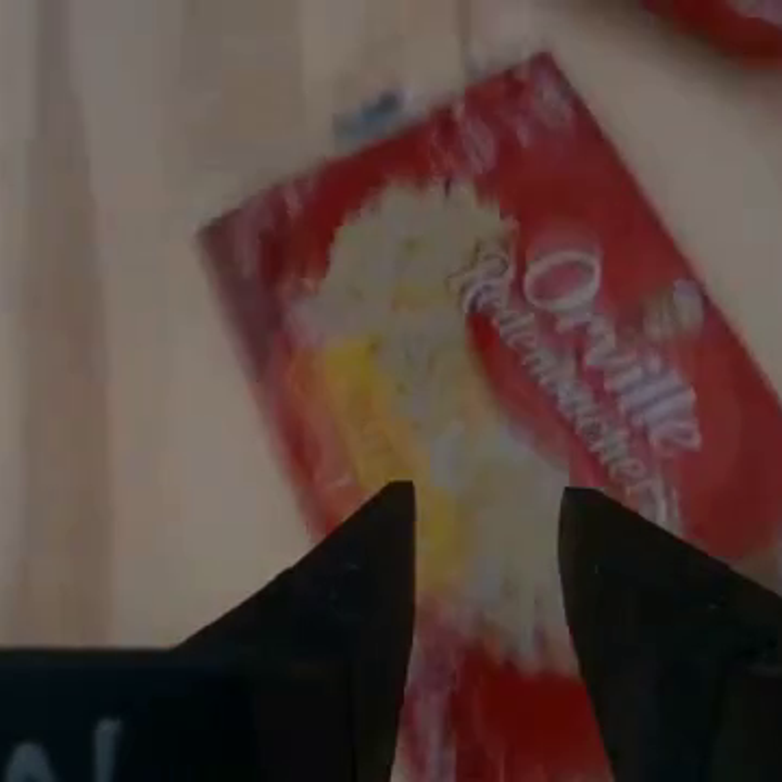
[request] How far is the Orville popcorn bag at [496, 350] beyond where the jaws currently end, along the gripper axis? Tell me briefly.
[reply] Roughly 6.4cm ahead of the tips.
